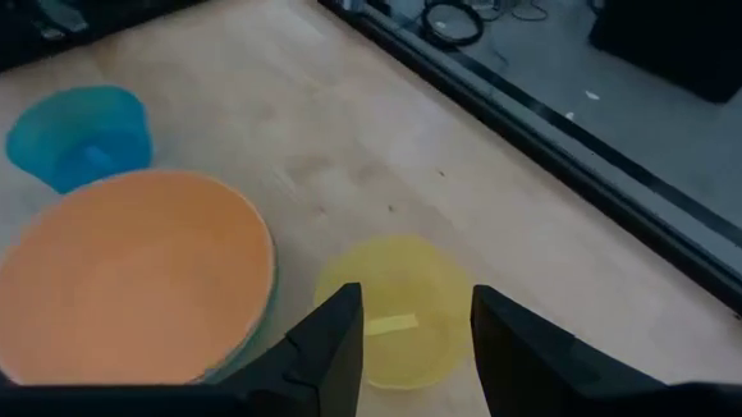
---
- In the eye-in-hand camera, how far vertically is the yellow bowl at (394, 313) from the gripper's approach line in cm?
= 12.9 down
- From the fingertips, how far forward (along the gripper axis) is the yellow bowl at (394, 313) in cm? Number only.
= 20.2
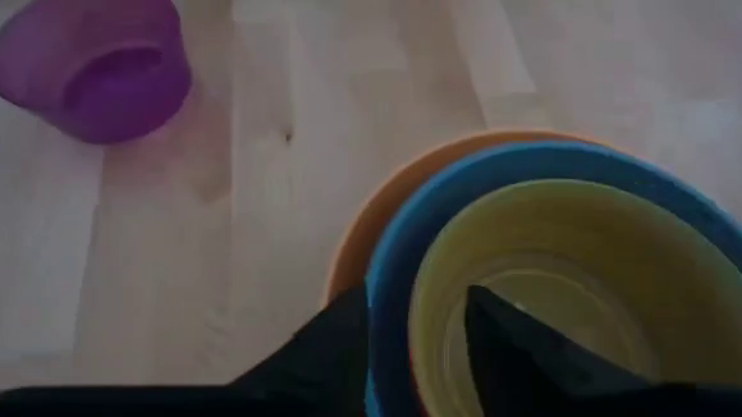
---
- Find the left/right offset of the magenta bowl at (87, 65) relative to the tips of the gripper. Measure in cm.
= 22.4 left
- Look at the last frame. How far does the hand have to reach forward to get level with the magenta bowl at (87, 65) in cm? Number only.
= 23.5
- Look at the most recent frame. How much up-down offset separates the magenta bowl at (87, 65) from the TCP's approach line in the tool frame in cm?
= 6.4 up
